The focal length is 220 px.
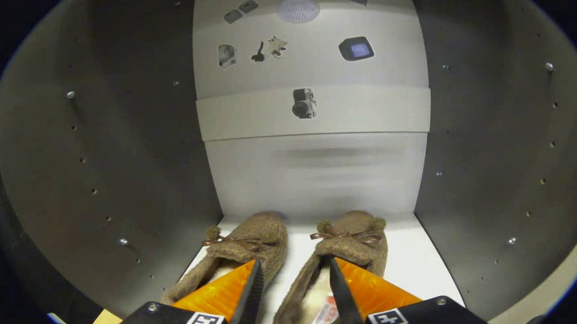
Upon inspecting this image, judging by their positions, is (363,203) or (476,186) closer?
(476,186)

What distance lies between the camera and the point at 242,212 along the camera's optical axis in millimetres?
350

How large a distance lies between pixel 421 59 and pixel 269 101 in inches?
8.81

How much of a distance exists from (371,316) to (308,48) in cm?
31.1

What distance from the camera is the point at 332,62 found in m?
0.254

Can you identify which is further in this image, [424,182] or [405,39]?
[424,182]

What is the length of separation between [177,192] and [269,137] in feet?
0.487

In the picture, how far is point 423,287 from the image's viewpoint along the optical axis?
162mm

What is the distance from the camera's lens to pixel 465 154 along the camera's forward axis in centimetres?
17.0

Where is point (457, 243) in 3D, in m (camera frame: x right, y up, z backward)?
(0.185, -0.100, -0.169)

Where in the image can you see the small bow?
[346,235]

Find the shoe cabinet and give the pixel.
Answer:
(98,144)

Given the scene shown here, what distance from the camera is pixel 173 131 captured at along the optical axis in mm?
246

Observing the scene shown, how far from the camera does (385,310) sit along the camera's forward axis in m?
0.068

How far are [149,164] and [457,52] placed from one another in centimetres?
35.6

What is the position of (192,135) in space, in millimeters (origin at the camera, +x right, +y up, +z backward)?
(-137, 45, -287)

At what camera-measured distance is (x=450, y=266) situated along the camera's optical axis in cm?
17.0

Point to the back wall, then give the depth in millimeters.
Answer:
(311,170), 304 millimeters

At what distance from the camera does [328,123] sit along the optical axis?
27.8 cm
